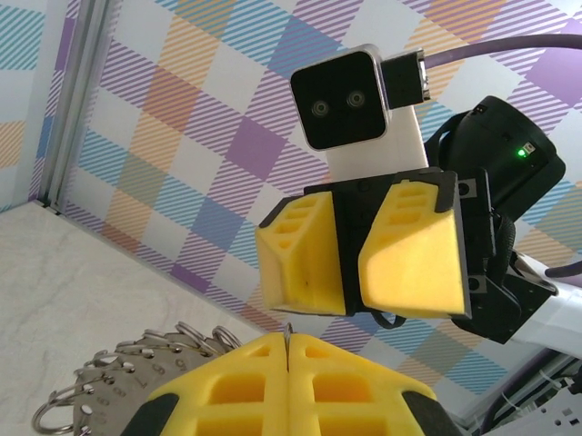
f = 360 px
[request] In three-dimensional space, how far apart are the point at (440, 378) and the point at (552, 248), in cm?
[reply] ~34.7 cm.
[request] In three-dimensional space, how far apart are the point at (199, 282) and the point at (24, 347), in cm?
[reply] ~35.0 cm.
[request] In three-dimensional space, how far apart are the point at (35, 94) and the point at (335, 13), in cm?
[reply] ~50.4 cm.
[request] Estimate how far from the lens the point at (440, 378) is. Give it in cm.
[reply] ~75.4 cm.
